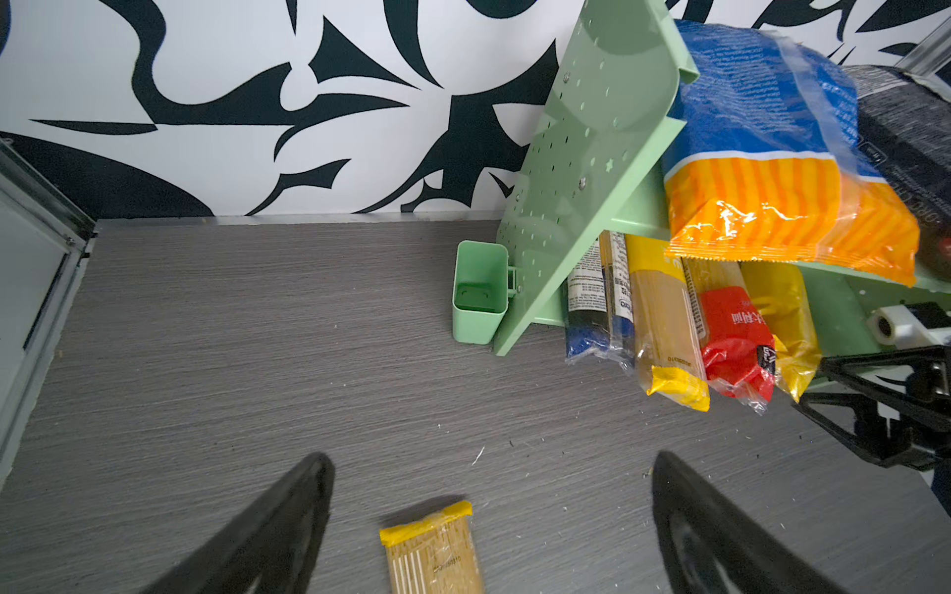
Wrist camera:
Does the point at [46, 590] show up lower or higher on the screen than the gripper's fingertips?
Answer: lower
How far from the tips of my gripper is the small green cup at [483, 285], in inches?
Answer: approx 14.9 in
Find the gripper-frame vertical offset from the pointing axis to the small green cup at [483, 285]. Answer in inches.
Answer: down by 4.9 in
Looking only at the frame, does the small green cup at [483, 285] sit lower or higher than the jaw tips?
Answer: higher
